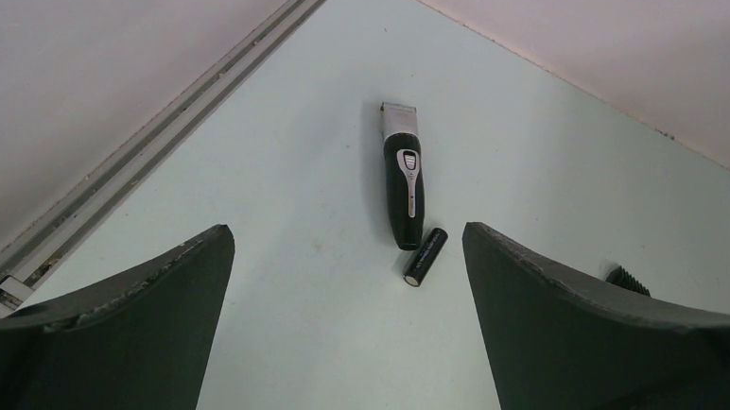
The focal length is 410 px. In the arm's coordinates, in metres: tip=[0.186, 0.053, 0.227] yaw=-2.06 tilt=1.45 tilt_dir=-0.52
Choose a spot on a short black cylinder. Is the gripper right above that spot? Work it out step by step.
Short black cylinder: pixel (424, 258)
Where the gripper would land: (283, 352)
Offset right in the picture ~ 0.127 m
Offset up in the picture ~ 0.089 m
Picture right, in the arm's axes = (cos(yaw), sin(yaw)) = (cos(-2.06), sin(-2.06)) = (-0.470, -0.883)
Picture up, in the arm's axes = (-sin(yaw), cos(yaw)) = (0.883, -0.470)
Move = offset right * picture right + offset up * picture up = 0.127 * (-0.470, -0.883) + 0.089 * (0.883, -0.470) = (0.019, -0.154) m
Target = tip + move = (0.186, 0.053) + (0.019, -0.154) = (0.205, -0.101) m
Distance to move = sqrt(0.019**2 + (-0.154)**2) = 0.155 m
Lined up (within 0.02 m)? 0.155 >= 0.02, so no
